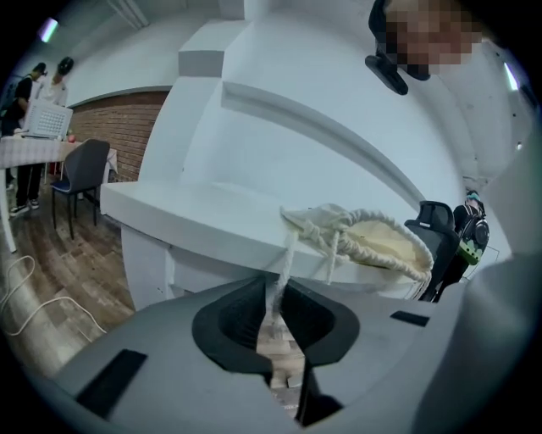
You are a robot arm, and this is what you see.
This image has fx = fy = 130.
### How far off is the point at 317,169 from the point at 309,137 (inches)? Return JSON.
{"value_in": 11.3}

### Compute the depth of the point at 309,175 in camera coordinates. I need it in inches. Return JSON.
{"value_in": 40.8}

### depth from camera for the point at 317,169
I need it in inches. Return JSON.
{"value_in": 40.6}

### Depth to the point at 223,164, please. I need it in inches. Return JSON.
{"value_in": 38.0}

### How far away does the point at 378,160 sit from the point where this was shot (inches)? Return JSON.
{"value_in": 40.5}

### Checking: how far is the point at 278,102 from my camera right now (inches)? Return JSON.
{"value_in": 33.0}

### please estimate depth for the point at 306,202
I need it in inches. Return JSON.
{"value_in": 42.5}

